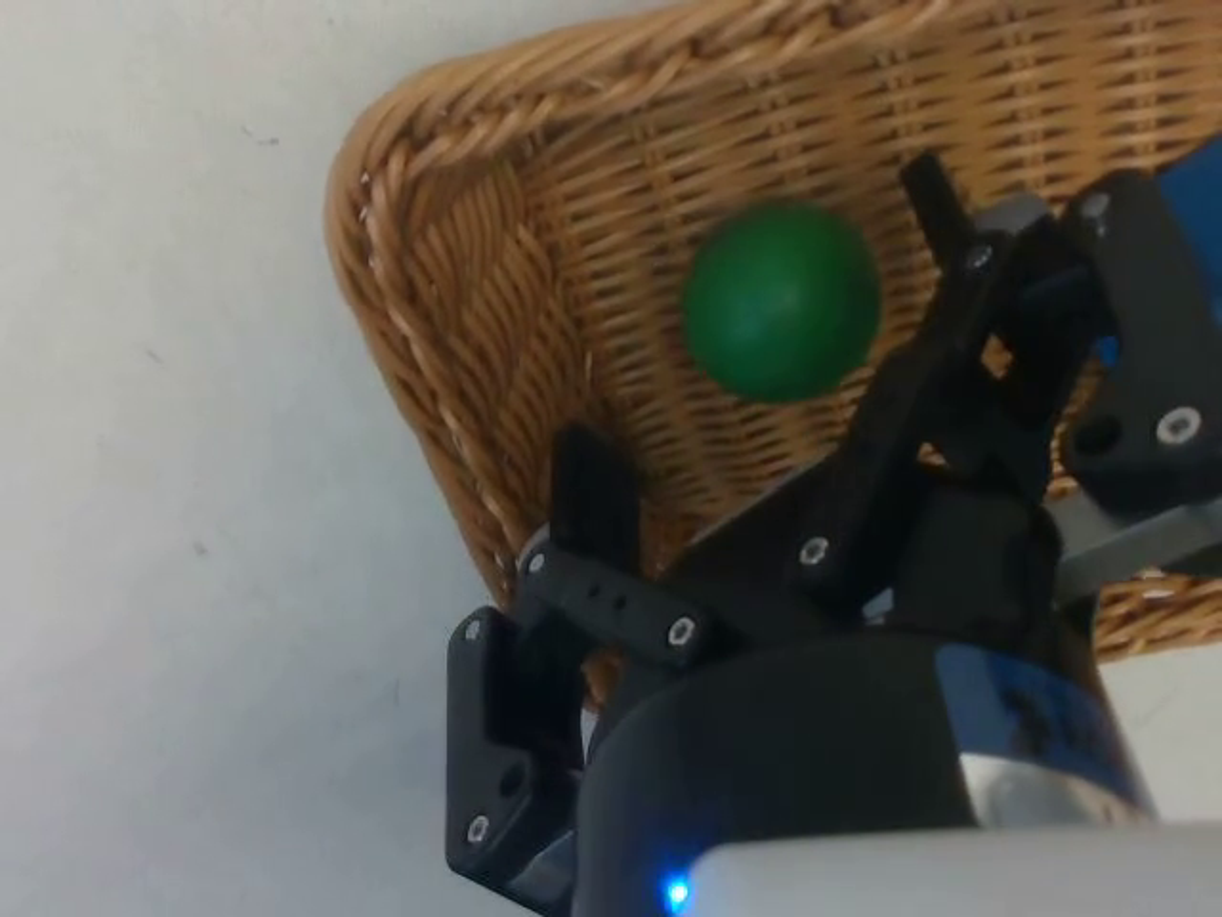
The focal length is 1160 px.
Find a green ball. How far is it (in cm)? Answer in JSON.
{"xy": [779, 298], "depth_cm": 23.6}
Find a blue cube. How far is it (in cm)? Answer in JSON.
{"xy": [1194, 182], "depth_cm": 25.4}
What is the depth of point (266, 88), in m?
0.264
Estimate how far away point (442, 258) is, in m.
0.236
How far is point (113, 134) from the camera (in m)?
0.271
